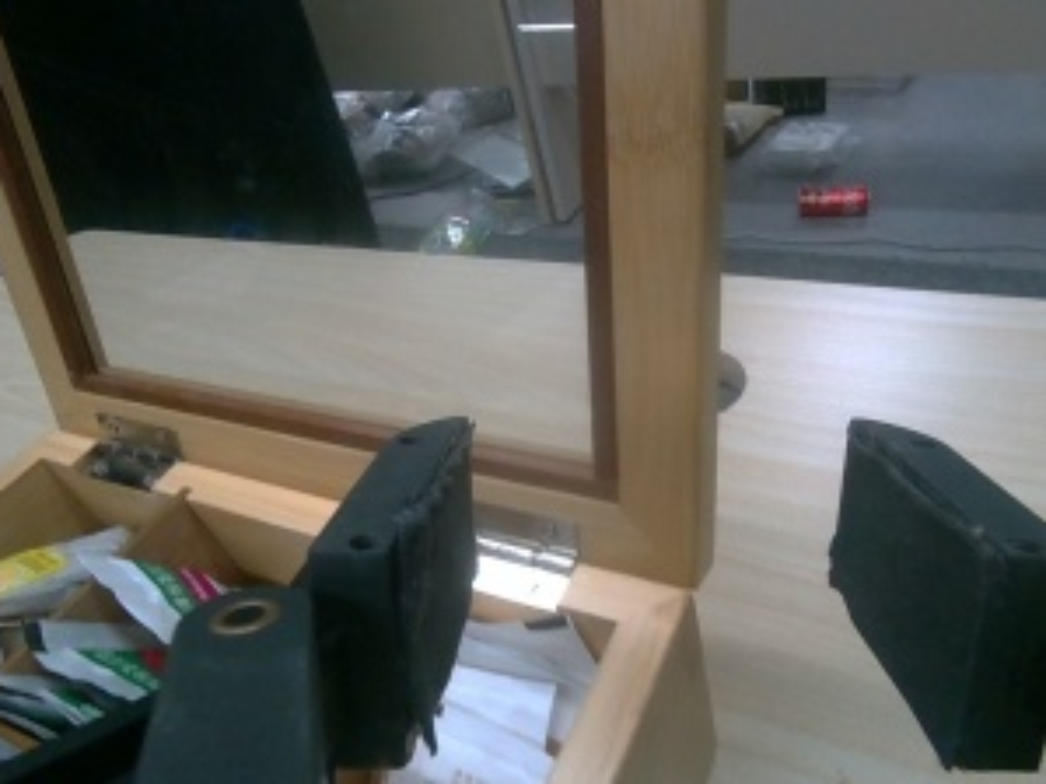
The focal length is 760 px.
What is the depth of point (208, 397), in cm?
22.1
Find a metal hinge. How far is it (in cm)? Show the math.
Position in the image: (138, 449)
Opposite edges: (128, 485), (142, 424)
Size in pixels = sqrt((142 - 128)^2 + (485 - 424)^2) = 63 px
True size ≈ 1.9 cm
Depth = focal length * true size / size in pixels = 760 * 1.9 / 63 = 22.9 cm
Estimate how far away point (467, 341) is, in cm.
17.5
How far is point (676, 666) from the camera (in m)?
0.160
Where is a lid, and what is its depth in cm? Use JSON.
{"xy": [218, 334], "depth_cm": 21.8}
